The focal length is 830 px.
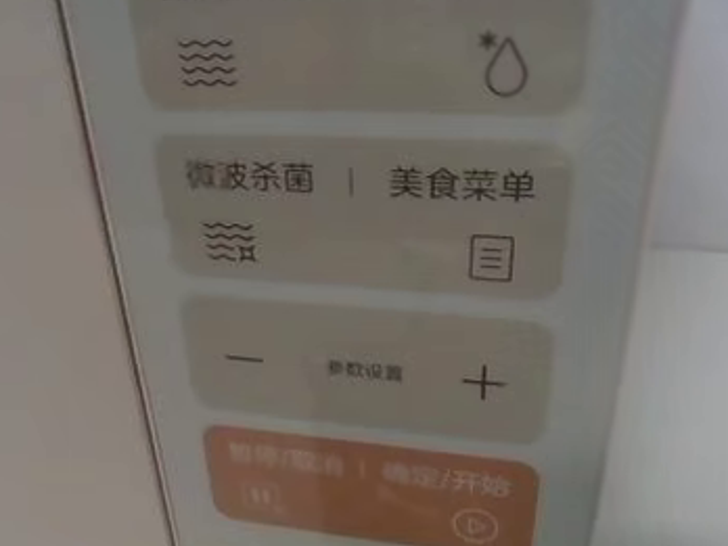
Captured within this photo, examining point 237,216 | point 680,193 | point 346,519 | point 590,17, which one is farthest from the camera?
point 680,193

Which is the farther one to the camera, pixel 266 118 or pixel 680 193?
pixel 680 193

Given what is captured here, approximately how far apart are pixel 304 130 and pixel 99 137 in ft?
0.104

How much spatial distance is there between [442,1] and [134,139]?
0.048m

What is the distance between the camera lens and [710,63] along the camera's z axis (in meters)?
0.384

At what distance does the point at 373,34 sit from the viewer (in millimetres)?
106

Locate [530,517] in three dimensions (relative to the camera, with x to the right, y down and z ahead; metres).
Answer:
(0.028, 0.041, 0.137)

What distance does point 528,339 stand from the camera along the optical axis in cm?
12.2

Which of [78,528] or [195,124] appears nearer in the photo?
[195,124]

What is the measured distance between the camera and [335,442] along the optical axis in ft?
0.454

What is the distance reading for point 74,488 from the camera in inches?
6.30

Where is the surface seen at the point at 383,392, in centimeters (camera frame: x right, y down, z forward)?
(0.3, 1.9, 13.1)

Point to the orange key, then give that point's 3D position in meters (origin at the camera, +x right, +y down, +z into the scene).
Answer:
(371,494), at (0.001, 0.039, 0.142)

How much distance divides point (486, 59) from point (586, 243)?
0.028 metres

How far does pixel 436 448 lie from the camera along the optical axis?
13.5 centimetres

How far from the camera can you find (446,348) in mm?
125

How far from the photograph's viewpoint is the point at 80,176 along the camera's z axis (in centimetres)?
12.5

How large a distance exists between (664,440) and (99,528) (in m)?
0.207
